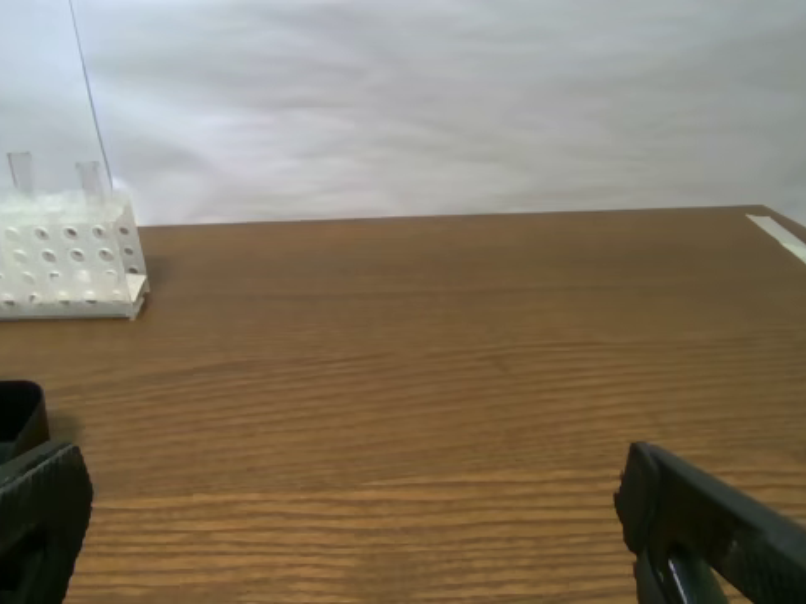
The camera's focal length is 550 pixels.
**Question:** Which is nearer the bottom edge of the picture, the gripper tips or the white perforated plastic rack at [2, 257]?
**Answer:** the gripper tips

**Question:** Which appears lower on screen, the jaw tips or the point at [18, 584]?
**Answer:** the point at [18, 584]

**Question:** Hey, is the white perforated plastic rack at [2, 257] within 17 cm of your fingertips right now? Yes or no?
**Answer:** no

